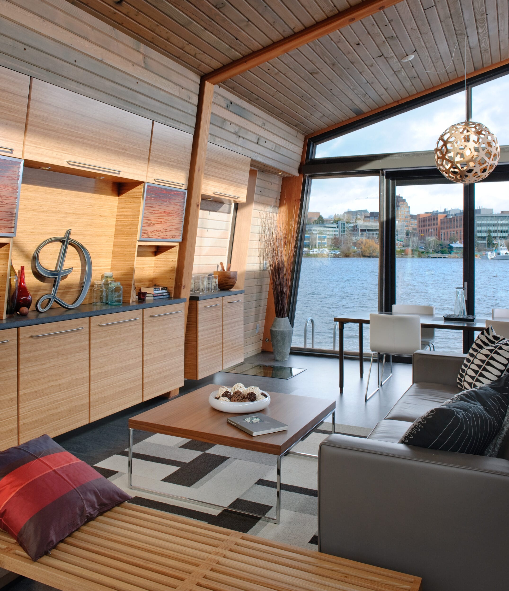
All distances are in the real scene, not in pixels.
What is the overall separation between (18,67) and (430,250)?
4.88 metres

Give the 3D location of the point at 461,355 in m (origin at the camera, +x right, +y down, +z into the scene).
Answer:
(1.46, 0.42, 3.67)

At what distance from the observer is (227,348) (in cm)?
549

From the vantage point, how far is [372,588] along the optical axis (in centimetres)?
153

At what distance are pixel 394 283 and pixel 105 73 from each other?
14.0ft

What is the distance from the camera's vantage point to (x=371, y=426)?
3.90m

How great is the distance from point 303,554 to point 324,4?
11.9ft

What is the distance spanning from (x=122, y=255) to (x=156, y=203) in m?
0.51

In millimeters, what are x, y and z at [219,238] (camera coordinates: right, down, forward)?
(-396, -652, 5953)

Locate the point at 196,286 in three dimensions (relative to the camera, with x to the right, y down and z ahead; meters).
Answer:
(-0.61, -0.09, 5.50)

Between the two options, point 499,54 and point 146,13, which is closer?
point 146,13

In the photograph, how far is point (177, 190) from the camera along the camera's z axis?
444cm

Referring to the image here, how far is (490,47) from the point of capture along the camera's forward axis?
16.9 ft

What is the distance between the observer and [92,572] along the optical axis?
5.21 ft

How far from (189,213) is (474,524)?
11.6ft

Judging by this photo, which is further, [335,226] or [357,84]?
[335,226]

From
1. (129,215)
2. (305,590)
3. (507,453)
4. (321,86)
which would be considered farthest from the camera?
(321,86)

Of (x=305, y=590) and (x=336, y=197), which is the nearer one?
(x=305, y=590)

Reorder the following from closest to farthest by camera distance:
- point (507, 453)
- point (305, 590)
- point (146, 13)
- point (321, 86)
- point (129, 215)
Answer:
1. point (305, 590)
2. point (507, 453)
3. point (146, 13)
4. point (129, 215)
5. point (321, 86)

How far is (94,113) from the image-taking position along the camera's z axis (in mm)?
3484

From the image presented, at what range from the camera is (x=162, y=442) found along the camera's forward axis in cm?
353

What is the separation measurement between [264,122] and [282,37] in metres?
1.56

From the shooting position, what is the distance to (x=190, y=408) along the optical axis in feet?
9.55
